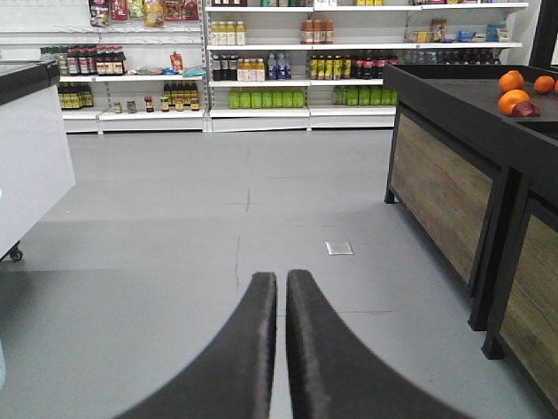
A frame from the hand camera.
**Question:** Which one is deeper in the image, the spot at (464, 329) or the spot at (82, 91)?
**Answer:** the spot at (82, 91)

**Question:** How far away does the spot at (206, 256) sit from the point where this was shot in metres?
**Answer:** 1.98 m

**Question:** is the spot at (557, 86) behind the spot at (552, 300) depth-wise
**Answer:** yes

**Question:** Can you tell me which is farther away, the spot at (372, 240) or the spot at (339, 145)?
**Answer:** the spot at (339, 145)

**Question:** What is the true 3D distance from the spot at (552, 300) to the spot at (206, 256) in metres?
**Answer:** 1.34 m

